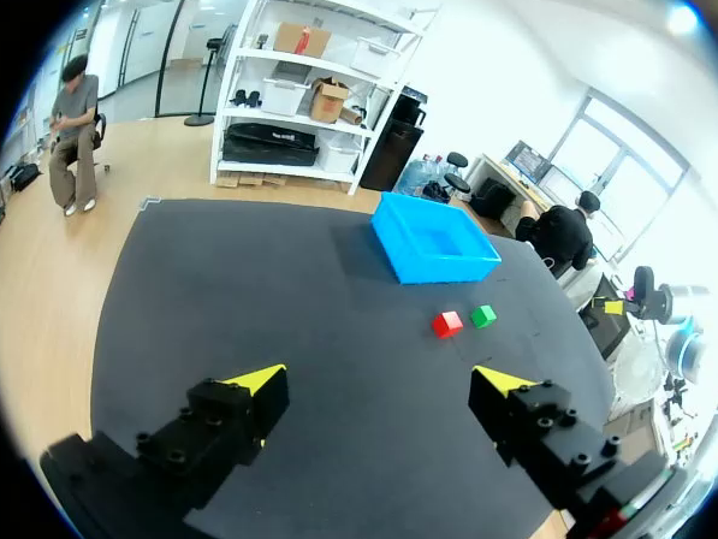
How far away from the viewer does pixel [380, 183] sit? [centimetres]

around 217.0 cm

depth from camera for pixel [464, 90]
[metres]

around 1.827 m

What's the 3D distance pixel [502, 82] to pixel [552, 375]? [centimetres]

around 280.8 cm

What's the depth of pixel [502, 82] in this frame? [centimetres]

around 177.9 cm

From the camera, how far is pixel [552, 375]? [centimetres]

around 37.8 cm

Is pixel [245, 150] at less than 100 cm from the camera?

nope

